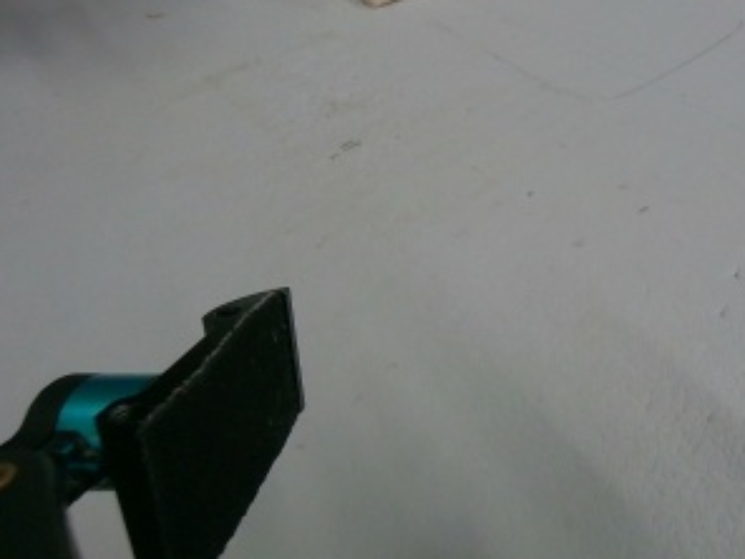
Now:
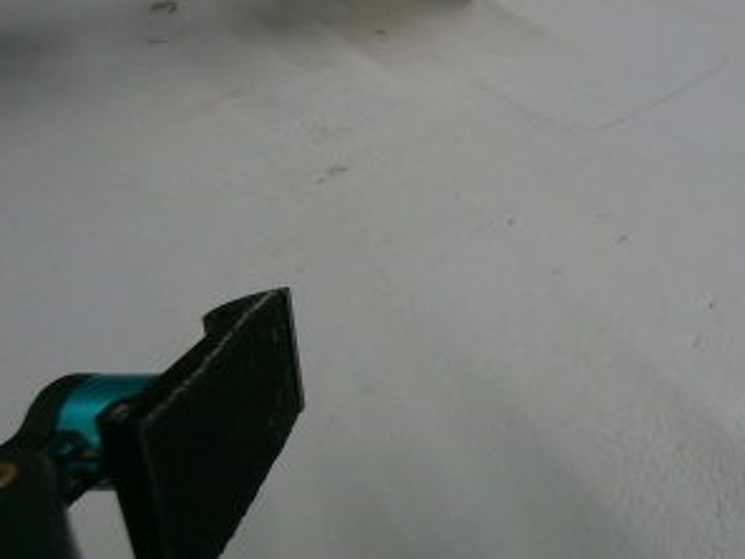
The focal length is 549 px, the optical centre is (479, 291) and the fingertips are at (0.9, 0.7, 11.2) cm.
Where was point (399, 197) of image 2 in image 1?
[415, 171]
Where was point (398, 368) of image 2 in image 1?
[420, 346]
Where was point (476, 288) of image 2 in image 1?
[498, 262]
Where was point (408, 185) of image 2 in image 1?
[424, 158]
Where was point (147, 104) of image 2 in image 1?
[151, 80]
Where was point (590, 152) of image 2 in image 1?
[607, 121]
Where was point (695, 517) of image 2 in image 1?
[711, 510]
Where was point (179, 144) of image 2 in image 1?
[187, 121]
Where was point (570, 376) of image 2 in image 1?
[594, 352]
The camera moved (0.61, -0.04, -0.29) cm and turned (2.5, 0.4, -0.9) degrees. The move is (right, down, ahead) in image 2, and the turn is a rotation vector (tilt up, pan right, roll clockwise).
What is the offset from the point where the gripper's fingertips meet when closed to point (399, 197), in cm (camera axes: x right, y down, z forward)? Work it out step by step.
Same point in image 1: (415, 171)
Lens distortion: small
With the camera's turn undone = (415, 171) rotated by (-2.5, -0.4, 0.9) degrees = (413, 195)
Disparity in x = 413 - 399 = 14 px
Pixels from centre = 413 - 479 = -66 px
Depth = (focal length * move right - pixels from centre * move ahead) / disparity = (549 * 0.61 - (-66) * (-0.29)) / 14 = (334.89 - 19.14) / 14 = 315.75 / 14 = 22.6 cm
Right of the camera = (x - centre x) * depth / focal length = (399 - 479) * 22.6 / 549 = -3.3 cm
Down from the camera = (y - centre y) * depth / focal length = (197 - 291) * 22.6 / 549 = -3.9 cm
From the fingertips = (right, down, depth) - fingertips = (-3.3, -3.9, 22.6) - (0.9, 0.7, 11.2) = (-4.2, -4.6, 11.4) cm
Would the fingertips close on that exact spot? no
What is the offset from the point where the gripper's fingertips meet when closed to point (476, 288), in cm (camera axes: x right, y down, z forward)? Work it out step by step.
Same point in image 1: (498, 262)
Lens distortion: small
With the camera's turn undone = (498, 262) rotated by (-2.5, -0.4, 0.9) degrees = (494, 286)
Disparity in x = 494 - 476 = 18 px
Pixels from centre = 494 - 479 = 15 px
Depth = (focal length * move right - pixels from centre * move ahead) / disparity = (549 * 0.61 - 15 * (-0.29)) / 18 = (334.89 - (-4.35)) / 18 = 339.24 / 18 = 18.8 cm
Right of the camera = (x - centre x) * depth / focal length = (476 - 479) * 18.8 / 549 = -0.1 cm
Down from the camera = (y - centre y) * depth / focal length = (288 - 291) * 18.8 / 549 = -0.1 cm
From the fingertips = (right, down, depth) - fingertips = (-0.1, -0.1, 18.8) - (0.9, 0.7, 11.2) = (-1.0, -0.8, 7.6) cm
Would the fingertips close on that exact spot? no
